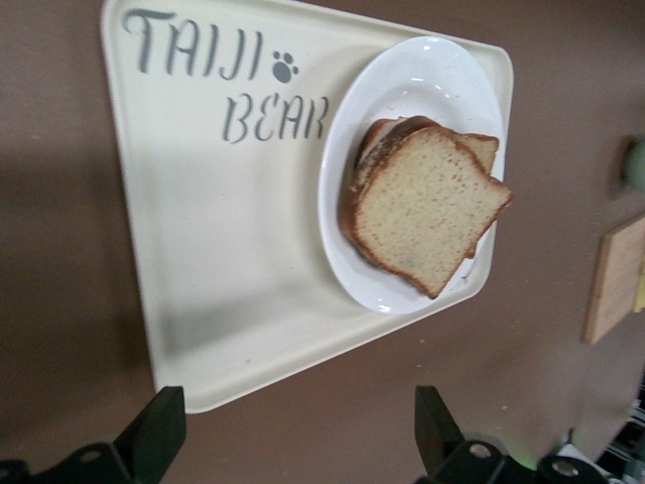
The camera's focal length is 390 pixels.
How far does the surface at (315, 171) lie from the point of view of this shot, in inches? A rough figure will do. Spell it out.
Twelve inches.
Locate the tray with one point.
(233, 252)
